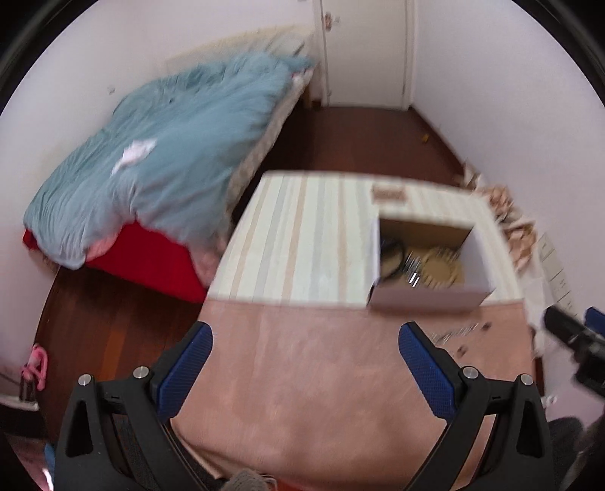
The surface at x=262, y=422 sits 23.6 cm from the camera.
In the real scene, the surface at x=233, y=163 and the surface at x=375, y=236 are separated by 38.2 cm, point to point.
Seen from the camera, the surface at x=233, y=163 lies at a depth of 50.1 cm.
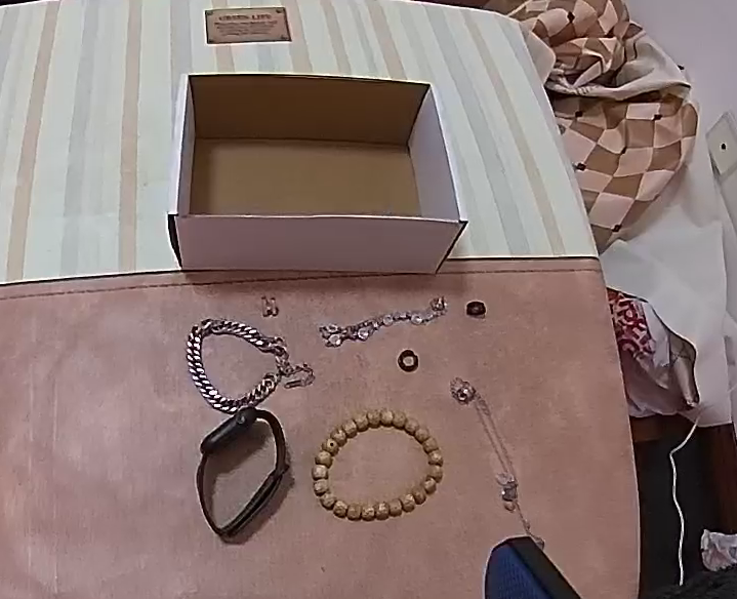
The surface at x=222, y=302 sits 41.1 cm from the camera.
In the real scene, the surface at x=222, y=302 and the surface at x=466, y=86 are separated by 30.3 cm, point to point.
Seen from the camera, the surface at x=466, y=86 lies at a depth of 54.6 cm.
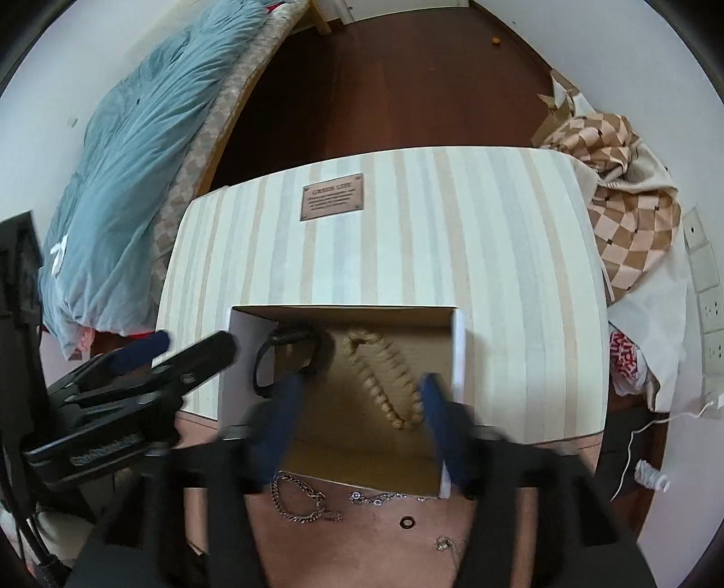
The surface at x=380, y=206 sits 27.0 cm from the camera.
In the real scene, the surface at x=298, y=149 and the surface at x=380, y=206 are separated by 90.6 cm, point to point.
Seen from the camera, the surface at x=298, y=149 lies at a depth of 96.0 cm.
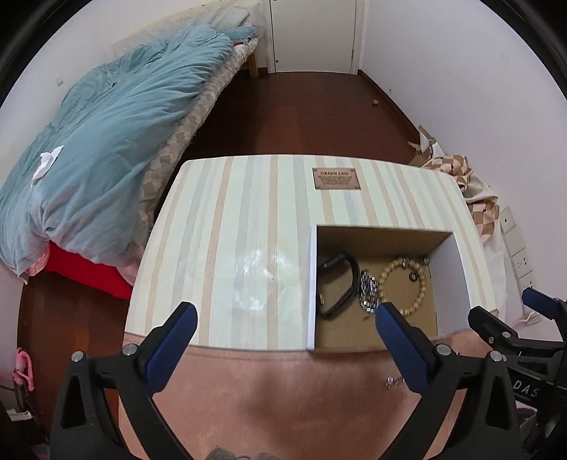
The surface at x=156, y=298 sits 25.3 cm from the camera.
In the real scene, the surface at x=374, y=374 and the surface at x=271, y=107 are separated by 156.7 cm, point to point.
Seen from the camera, the surface at x=271, y=107 lies at a depth of 131.7 cm.
